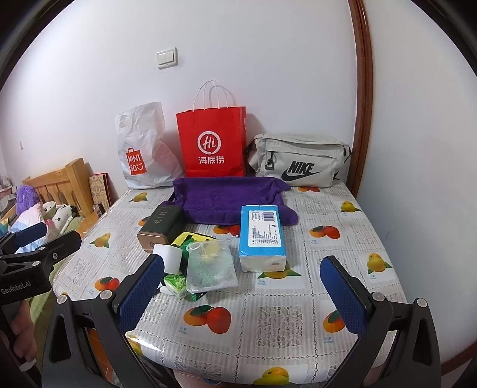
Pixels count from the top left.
Between the blue tissue pack and the Nike bag near (297, 159), the tinier object in reality is the blue tissue pack.
For the Nike bag near (297, 159) to get to the purple towel near (214, 201), it must be dragged across the image to the left.
The blue tissue pack is the target; the vertical direction the Nike bag near (297, 159) needs to travel in the image is down.
Pushing the Nike bag near (297, 159) to the blue tissue pack moves it, in depth from the camera, closer
versus the purple towel near (214, 201), the blue tissue pack in camera depth: closer
